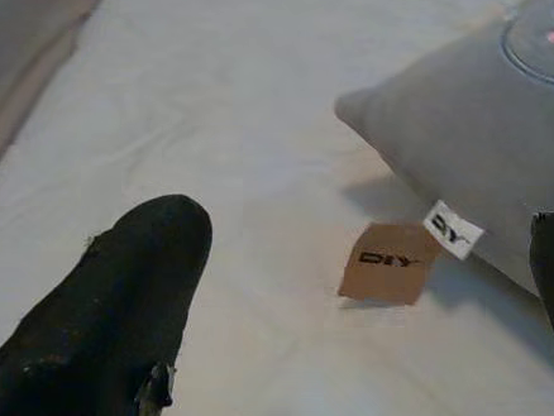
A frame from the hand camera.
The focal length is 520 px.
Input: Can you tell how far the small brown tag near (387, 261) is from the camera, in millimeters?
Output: Maybe 247 millimeters.
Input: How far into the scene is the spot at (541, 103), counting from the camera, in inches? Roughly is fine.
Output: Somewhere near 7 inches.
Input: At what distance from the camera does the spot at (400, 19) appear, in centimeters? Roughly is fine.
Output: I'd estimate 47 centimeters.
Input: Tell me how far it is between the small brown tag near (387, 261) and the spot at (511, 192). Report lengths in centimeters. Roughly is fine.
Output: Straight line: 8 centimeters.
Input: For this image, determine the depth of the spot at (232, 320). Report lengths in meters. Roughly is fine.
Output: Somewhere near 0.28 meters.
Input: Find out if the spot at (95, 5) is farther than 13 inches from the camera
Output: Yes
